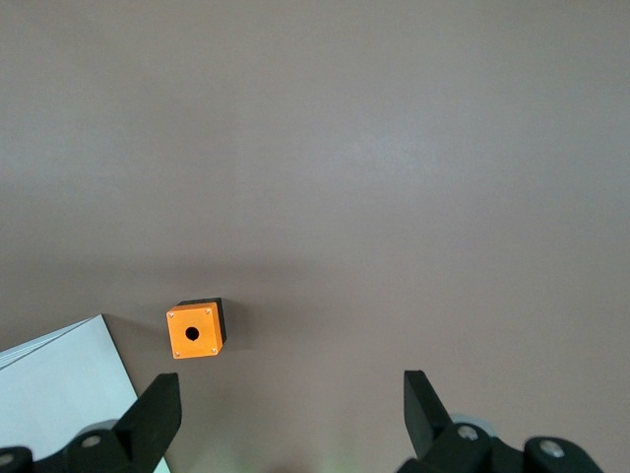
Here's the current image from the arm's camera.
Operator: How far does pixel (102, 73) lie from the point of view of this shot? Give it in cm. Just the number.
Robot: 61.1
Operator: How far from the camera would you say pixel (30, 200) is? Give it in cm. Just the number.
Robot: 63.4
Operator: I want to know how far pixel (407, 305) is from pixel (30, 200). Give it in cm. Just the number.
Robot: 66.1
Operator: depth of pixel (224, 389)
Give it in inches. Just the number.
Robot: 26.4
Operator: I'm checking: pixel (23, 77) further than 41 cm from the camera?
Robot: Yes
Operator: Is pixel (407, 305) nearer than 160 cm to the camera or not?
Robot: Yes
